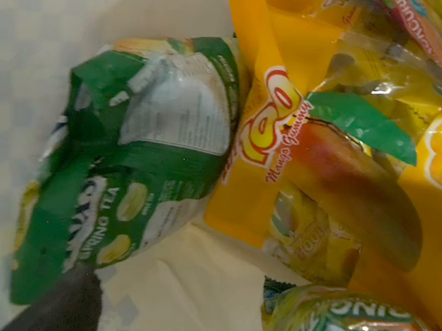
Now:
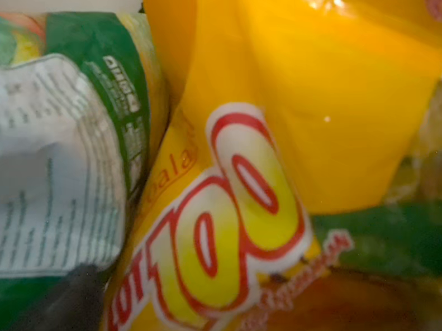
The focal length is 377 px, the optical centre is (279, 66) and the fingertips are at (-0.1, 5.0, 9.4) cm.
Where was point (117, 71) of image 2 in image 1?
[224, 62]
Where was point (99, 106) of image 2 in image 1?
[217, 75]
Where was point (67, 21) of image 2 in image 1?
[201, 40]
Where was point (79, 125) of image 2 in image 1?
[210, 81]
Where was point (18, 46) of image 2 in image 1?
[186, 48]
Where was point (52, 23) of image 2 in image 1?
[195, 41]
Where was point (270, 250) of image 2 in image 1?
[284, 117]
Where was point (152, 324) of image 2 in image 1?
[241, 164]
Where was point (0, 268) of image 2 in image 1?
[179, 143]
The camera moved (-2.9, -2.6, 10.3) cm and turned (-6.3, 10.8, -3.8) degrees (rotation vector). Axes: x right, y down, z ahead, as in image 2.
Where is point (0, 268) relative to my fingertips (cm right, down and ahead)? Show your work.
In image 1: (179, 143)
Lens distortion: small
Without the rotation = (179, 143) rotated by (6.3, -10.8, 3.8) degrees = (96, 95)
Parallax in y = 95 - 268 = -173 px
Pixels from centre = 95 - 66 = 29 px
Depth = (focal length × move down - pixels from centre × move ahead) / parallax = (377 × (-2.6) - 29 × 10.3) / (-173) = (-980.2 - 298.7) / (-173) = -1278.9 / (-173) = 7.4 cm
Right of the camera ≈ -5.5 cm
Down from the camera ≈ 3.7 cm
From the fingertips = (right, down, depth) - fingertips = (-5.5, 3.7, 7.4) - (-0.1, 5.0, 9.4) = (-5.4, -1.3, -2.0) cm
Would closing now pinch that exact spot? no
